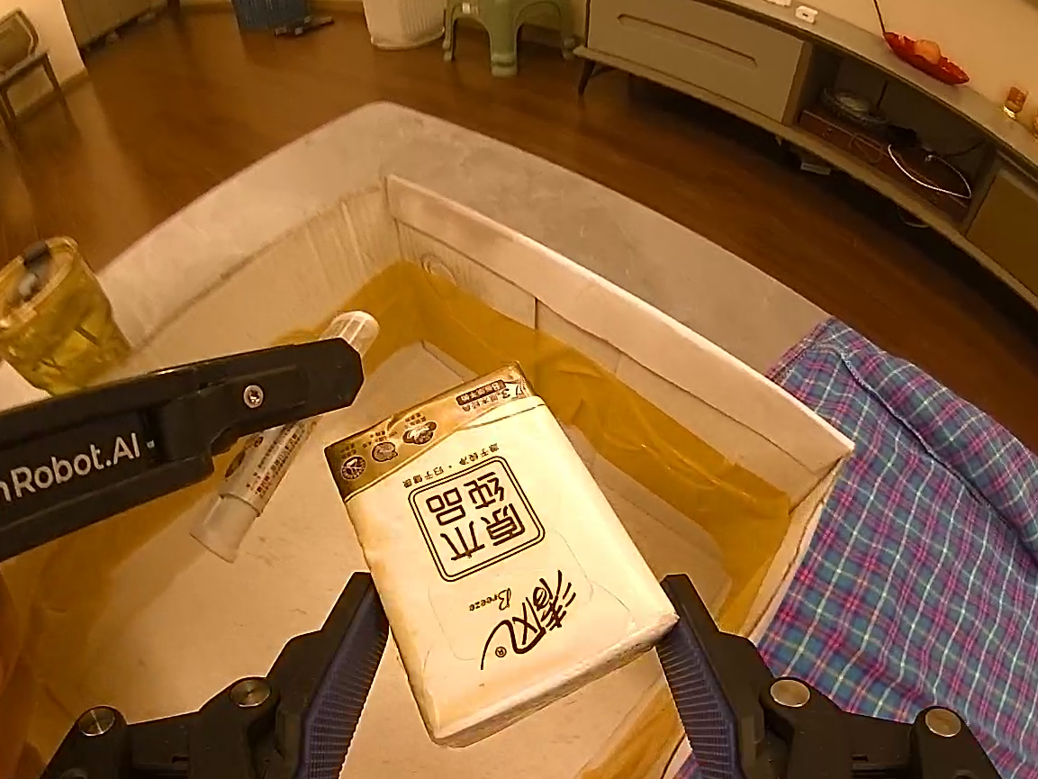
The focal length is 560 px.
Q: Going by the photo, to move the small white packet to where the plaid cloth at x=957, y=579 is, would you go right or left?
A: right
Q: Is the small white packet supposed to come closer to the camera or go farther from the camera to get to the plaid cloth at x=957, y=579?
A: farther
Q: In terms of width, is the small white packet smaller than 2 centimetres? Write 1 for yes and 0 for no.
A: 0
